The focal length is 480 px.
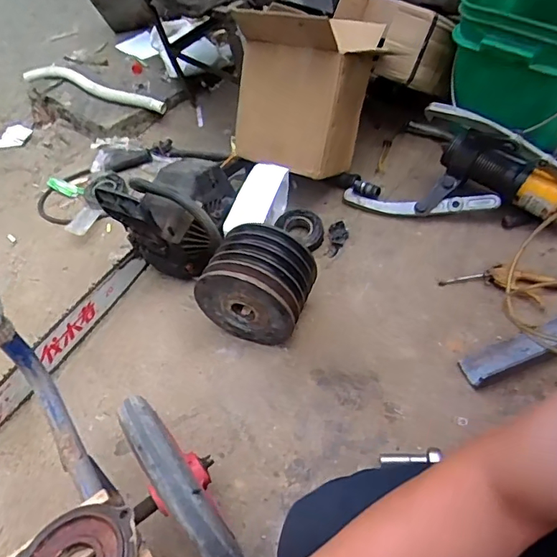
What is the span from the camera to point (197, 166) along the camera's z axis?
1008 millimetres

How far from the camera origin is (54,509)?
0.835 m

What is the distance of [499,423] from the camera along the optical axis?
764 millimetres

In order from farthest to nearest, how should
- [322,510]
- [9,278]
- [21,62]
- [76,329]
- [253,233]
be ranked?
[21,62] → [9,278] → [76,329] → [253,233] → [322,510]

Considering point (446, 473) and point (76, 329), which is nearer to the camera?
point (446, 473)

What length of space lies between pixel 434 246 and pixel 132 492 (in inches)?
28.29

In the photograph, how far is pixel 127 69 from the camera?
1465mm

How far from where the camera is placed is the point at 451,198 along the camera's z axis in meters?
0.930

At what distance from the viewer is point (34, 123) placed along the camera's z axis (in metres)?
1.501

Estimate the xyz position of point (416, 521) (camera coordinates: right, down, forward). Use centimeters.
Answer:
(10.5, 18.4, 36.2)

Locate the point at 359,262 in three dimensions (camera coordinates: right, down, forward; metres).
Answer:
(0.173, -0.034, 1.014)

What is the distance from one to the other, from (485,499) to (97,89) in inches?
56.85

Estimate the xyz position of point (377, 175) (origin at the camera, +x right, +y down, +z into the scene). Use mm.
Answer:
(219, -229, 1064)

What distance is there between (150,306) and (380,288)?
509 mm

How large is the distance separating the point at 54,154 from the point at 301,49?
0.891 meters

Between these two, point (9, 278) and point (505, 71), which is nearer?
point (505, 71)

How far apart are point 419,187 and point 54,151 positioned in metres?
1.072

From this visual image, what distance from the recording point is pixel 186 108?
1.401 meters

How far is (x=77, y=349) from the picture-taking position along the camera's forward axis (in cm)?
102.4

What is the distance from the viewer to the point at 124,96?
1.353 m

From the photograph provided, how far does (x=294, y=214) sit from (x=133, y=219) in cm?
34.8

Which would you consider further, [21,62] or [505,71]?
[21,62]

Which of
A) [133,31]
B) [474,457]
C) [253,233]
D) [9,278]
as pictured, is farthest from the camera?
[133,31]
